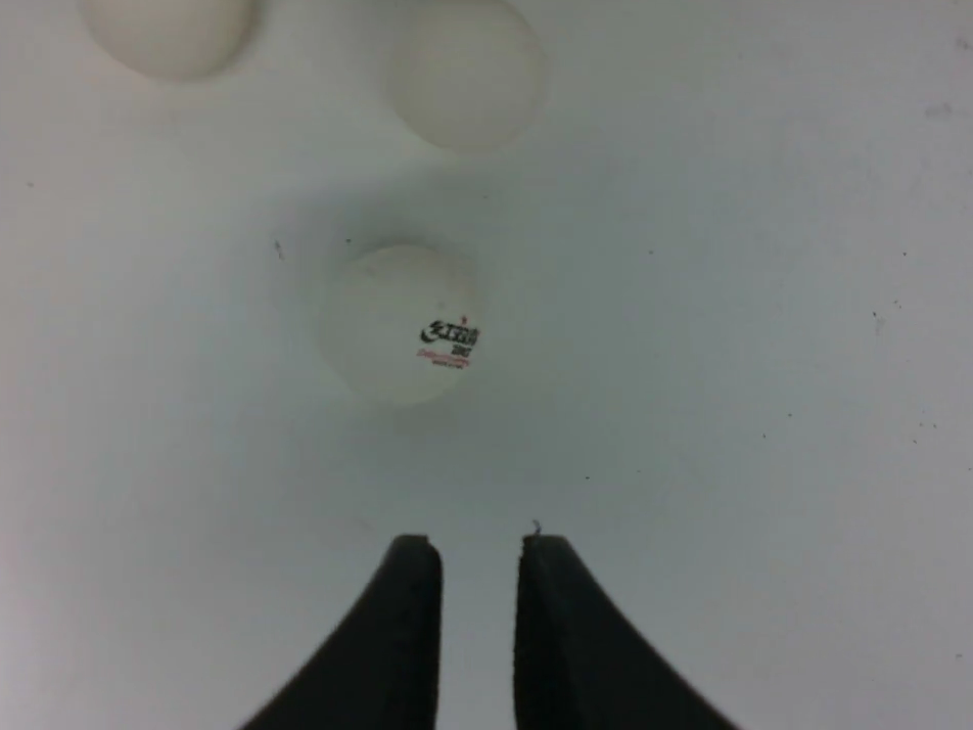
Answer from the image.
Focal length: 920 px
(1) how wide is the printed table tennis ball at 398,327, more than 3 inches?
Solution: No.
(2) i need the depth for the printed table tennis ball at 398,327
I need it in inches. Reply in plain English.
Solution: I'd estimate 10.1 inches.
